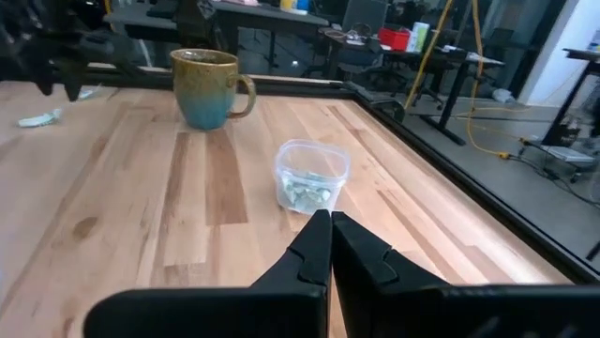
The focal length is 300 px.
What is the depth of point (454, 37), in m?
3.15
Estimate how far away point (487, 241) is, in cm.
35.5
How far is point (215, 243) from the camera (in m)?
0.29
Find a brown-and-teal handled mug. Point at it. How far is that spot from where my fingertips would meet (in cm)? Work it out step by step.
Where the fingertips would meet: at (334, 222), depth ≈ 10.9 cm
Brown-and-teal handled mug: at (207, 76), depth ≈ 44.1 cm
Forward = object depth - fingertip depth = 44.1 - 10.9 = 33.2 cm
Right of the fingertips ≈ -15.3 cm
Down from the fingertips ≈ -15.6 cm
Total distance = √(forward² + right² + down²) = √(33.2² + (-15.3)² + (-15.6)²) = 39.7 cm
